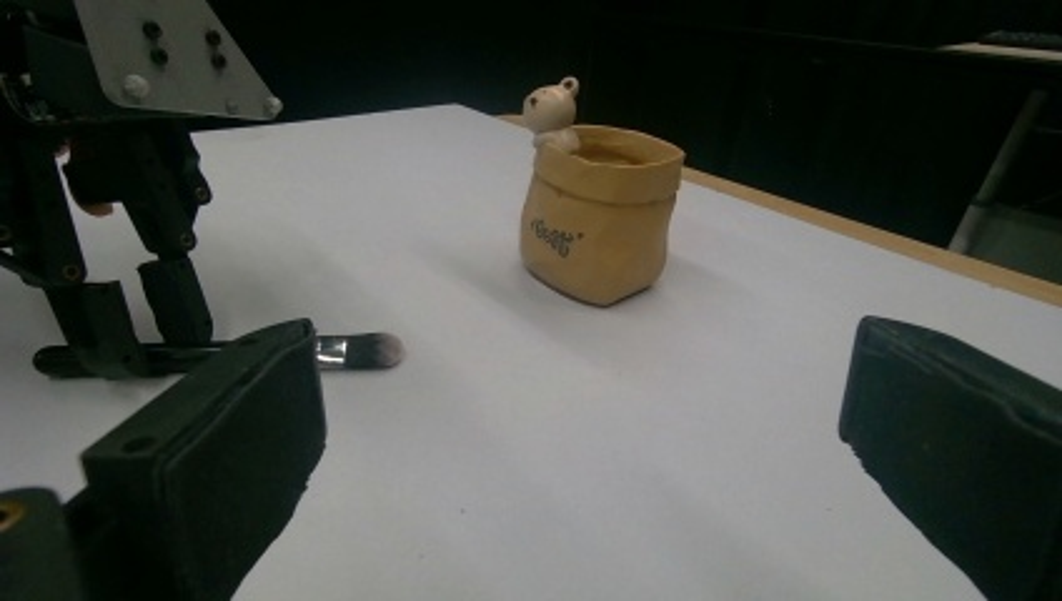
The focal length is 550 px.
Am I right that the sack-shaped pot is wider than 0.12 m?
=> No
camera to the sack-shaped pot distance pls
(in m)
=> 0.266
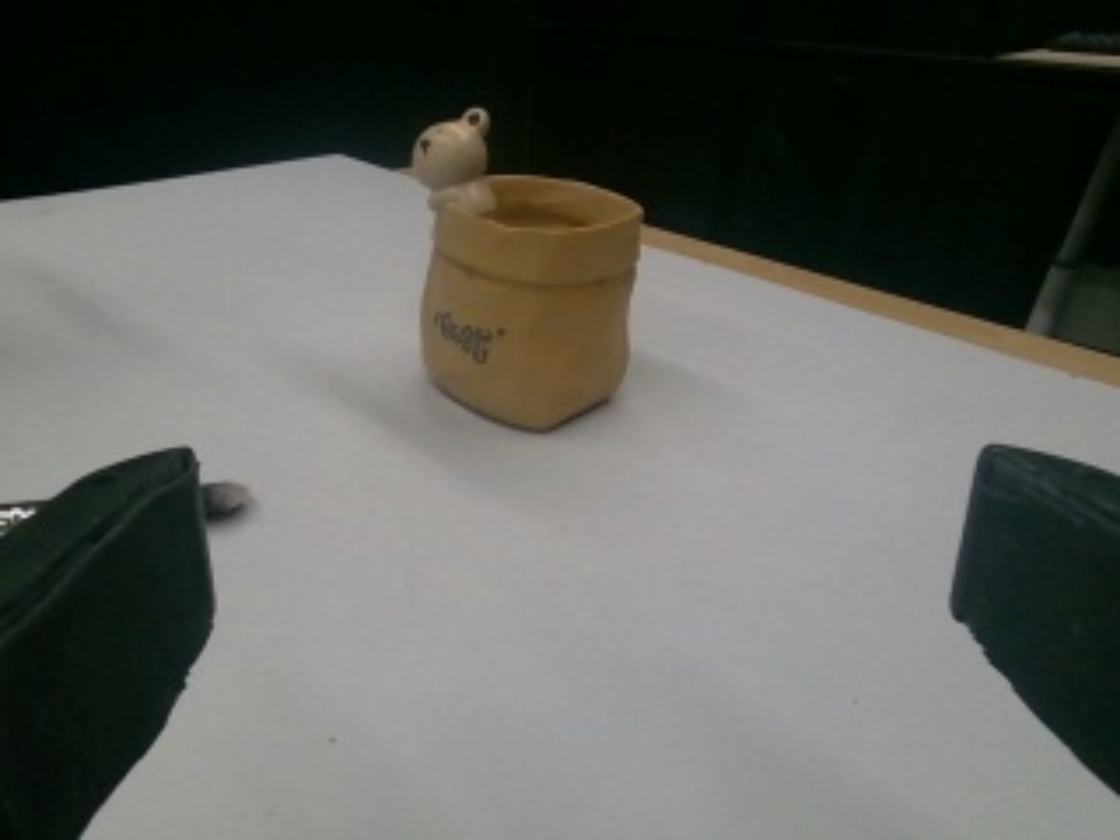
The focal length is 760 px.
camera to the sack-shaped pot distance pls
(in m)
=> 0.261
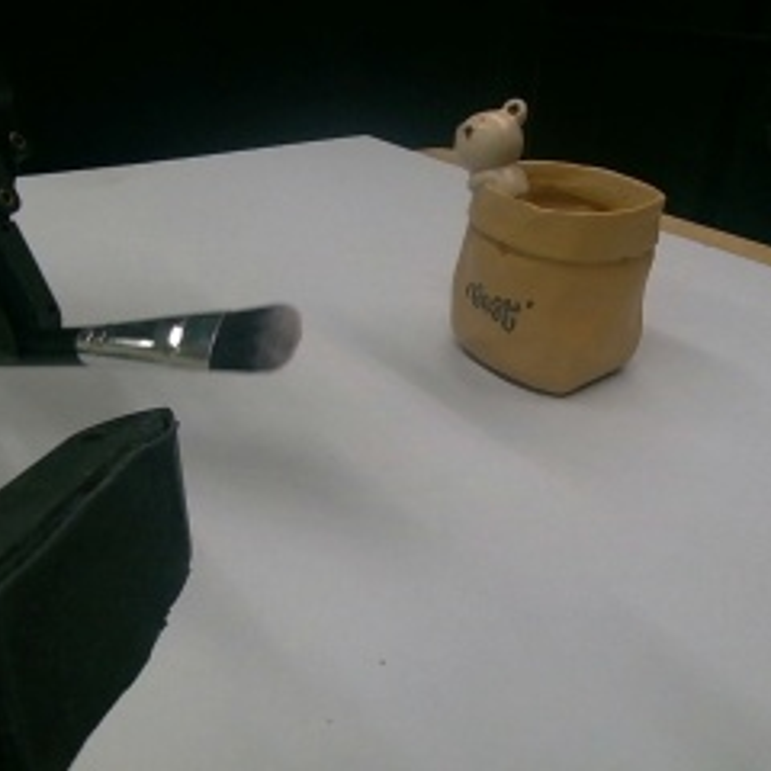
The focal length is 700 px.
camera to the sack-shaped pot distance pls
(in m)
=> 0.261
